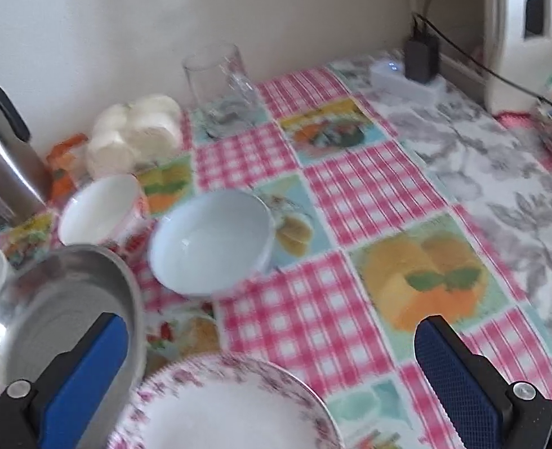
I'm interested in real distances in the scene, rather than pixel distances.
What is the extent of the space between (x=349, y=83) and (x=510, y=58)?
253 mm

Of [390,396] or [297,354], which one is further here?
[297,354]

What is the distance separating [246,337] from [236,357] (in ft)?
0.136

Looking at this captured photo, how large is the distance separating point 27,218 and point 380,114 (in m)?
0.580

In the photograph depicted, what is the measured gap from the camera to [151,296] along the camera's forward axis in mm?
329

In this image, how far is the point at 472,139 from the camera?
1.227 ft

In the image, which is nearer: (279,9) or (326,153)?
(326,153)

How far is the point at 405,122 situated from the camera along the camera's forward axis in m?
0.419

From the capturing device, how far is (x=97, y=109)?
557 millimetres

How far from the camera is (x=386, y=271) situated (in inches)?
11.55

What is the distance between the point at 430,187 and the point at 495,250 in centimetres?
10.1

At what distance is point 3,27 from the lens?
0.382 meters

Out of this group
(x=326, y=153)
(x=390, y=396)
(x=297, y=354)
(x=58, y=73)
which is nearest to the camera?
(x=390, y=396)

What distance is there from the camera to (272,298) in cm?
30.2

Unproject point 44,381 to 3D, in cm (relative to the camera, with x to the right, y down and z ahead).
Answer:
(-5.8, 4.0, 6.6)

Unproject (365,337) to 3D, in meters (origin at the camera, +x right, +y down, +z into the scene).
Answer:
(0.072, 0.090, 0.259)

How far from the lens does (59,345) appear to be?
276 millimetres

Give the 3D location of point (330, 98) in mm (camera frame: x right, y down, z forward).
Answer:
(82, -187, 488)

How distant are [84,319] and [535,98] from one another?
25.43 inches

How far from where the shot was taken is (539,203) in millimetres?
293

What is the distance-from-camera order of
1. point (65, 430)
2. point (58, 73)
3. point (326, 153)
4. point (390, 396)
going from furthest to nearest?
1. point (58, 73)
2. point (326, 153)
3. point (390, 396)
4. point (65, 430)

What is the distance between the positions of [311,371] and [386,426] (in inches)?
2.91

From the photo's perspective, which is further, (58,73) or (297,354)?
(58,73)
